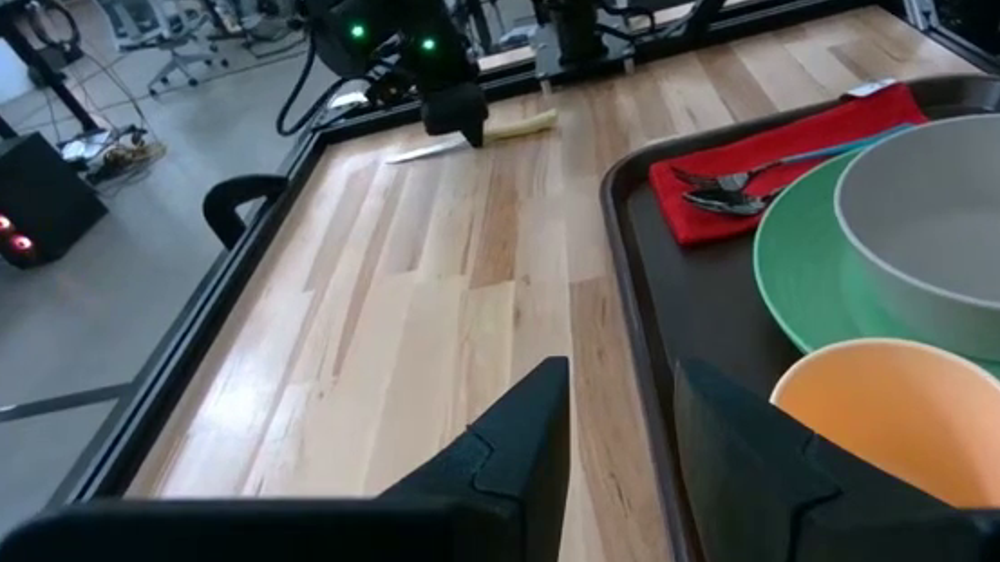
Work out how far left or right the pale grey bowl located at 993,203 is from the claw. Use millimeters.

Roughly 253 millimeters right for the pale grey bowl located at 993,203.

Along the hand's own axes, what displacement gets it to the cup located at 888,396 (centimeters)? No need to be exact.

In the end effector's own frame, reaching the cup located at 888,396 takes a move of 12 centimeters right, 7 centimeters down and 12 centimeters forward.

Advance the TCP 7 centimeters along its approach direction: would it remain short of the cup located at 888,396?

Yep

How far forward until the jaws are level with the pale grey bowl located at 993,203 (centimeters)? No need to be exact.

About 27 centimeters, forward only.

